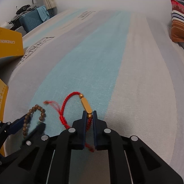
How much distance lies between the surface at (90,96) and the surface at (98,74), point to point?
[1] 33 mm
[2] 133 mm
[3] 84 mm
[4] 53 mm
4
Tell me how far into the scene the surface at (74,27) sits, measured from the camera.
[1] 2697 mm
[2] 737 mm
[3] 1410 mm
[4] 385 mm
4
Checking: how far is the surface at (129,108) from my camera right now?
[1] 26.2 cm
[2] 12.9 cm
2
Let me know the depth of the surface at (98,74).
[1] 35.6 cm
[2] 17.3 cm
2
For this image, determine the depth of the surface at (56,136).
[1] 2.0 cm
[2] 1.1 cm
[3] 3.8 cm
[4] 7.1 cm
4
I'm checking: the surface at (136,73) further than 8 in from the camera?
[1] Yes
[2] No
2
